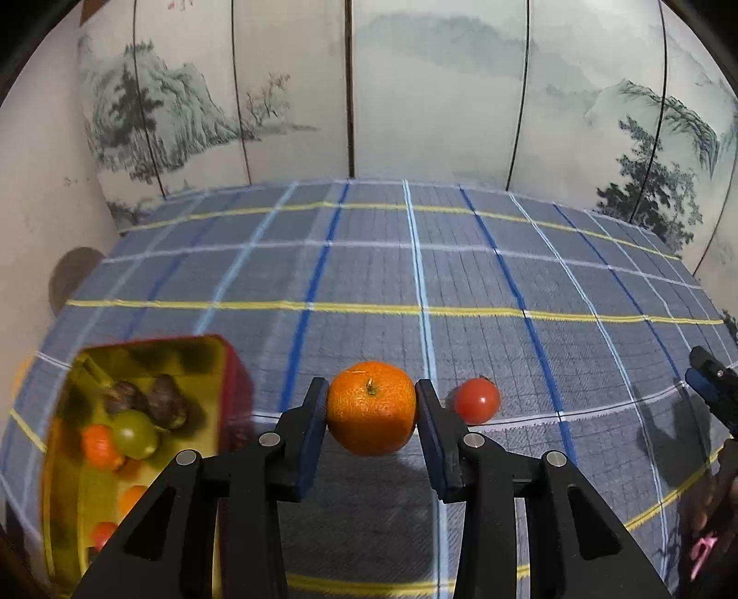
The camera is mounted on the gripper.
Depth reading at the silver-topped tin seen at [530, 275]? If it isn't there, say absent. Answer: absent
Which object has the greater depth, pixel [229, 459] or the red tomato seen at [476, 400]? If it isn't there, say absent. Answer: the red tomato seen at [476, 400]
Is pixel [495, 276] farther from the camera than the orange mandarin seen at [370, 406], or is it the other way around? If it isn't there, say absent. Answer: pixel [495, 276]
